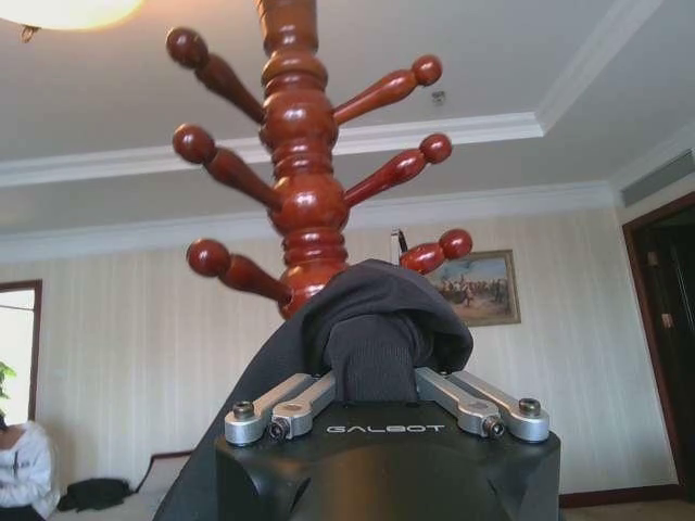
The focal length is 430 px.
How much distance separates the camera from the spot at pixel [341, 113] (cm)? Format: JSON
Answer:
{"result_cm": 44}
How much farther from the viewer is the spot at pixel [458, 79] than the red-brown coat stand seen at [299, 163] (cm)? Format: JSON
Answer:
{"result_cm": 182}
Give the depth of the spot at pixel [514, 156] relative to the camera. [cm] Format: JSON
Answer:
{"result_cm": 298}
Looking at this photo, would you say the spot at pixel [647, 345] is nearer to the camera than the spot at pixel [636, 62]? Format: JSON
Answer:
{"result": false}
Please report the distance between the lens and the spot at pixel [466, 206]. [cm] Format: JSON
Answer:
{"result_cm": 364}
